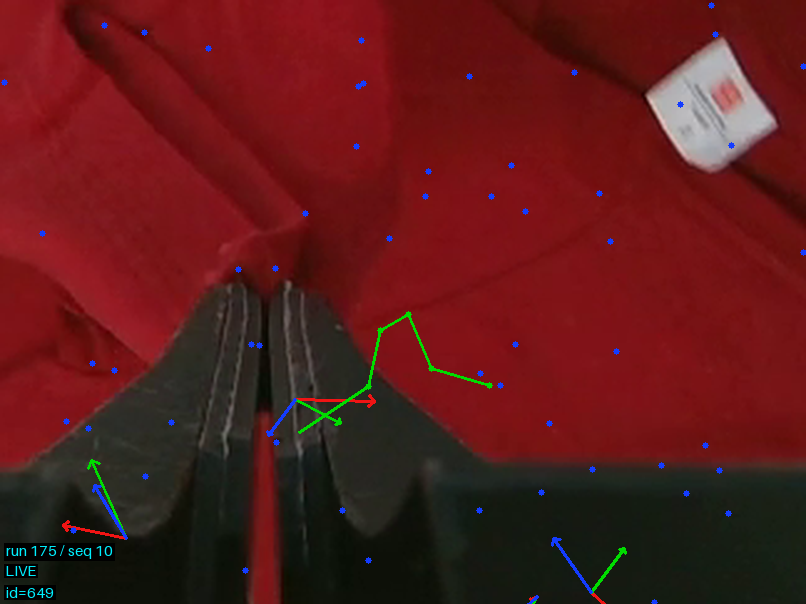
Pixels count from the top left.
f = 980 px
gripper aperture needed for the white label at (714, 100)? approximately 23 mm
